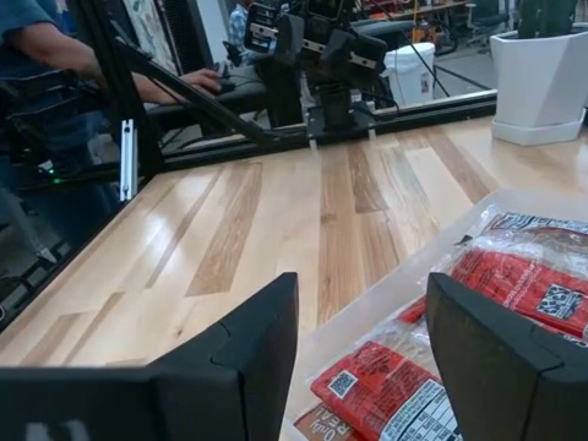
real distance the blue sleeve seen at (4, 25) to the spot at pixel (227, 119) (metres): 0.446
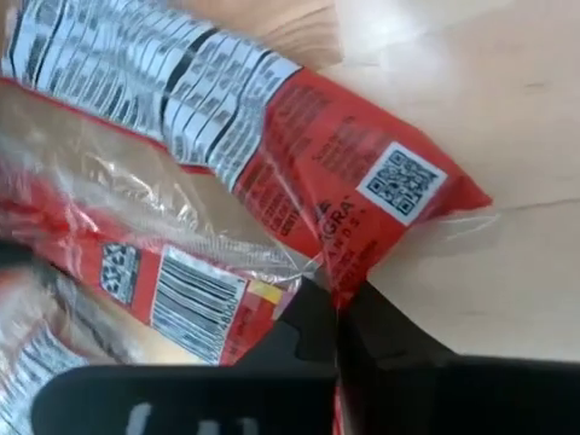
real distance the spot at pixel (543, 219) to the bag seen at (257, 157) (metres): 0.065
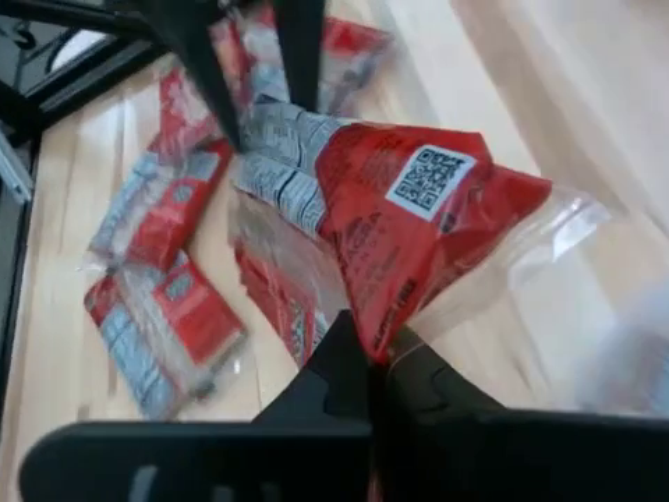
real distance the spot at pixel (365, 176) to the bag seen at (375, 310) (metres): 0.034
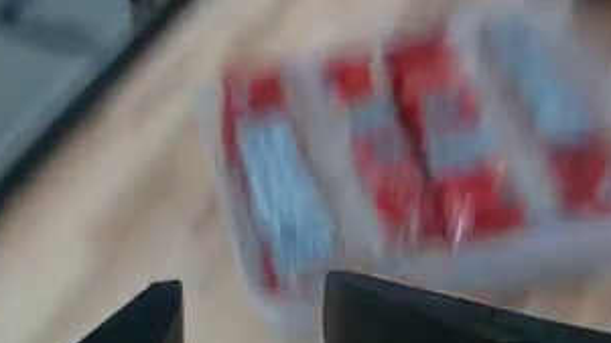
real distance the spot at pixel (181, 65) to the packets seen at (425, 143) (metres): 0.251
